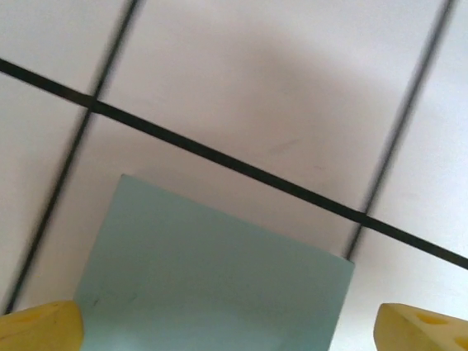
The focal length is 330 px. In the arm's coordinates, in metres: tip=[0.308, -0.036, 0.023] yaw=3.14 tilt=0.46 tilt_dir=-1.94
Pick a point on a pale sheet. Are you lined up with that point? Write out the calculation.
Pale sheet: at (208, 314)
Going straight down, the gripper lands at: (227, 319)
Gap right in the image ≈ -0.005 m
Gap up in the image ≈ 0.001 m
Image right, in the arm's axes = (cos(yaw), sin(yaw)) = (cos(3.14), sin(3.14)) = (-1.000, 0.002)
Image up, in the arm's axes = (-sin(yaw), cos(yaw)) = (-0.002, -1.000)
Move = gap right × image right + gap up × image up = -0.005 × (-1.000, 0.002) + 0.001 × (-0.002, -1.000) = (0.005, -0.001) m
Target = tip + move = (0.308, -0.036) + (0.005, -0.001) = (0.313, -0.037) m
Distance to move = √(0.005² + (-0.001)²) = 0.005 m
Lined up (within 0.02 m)? 0.005 < 0.02, so yes
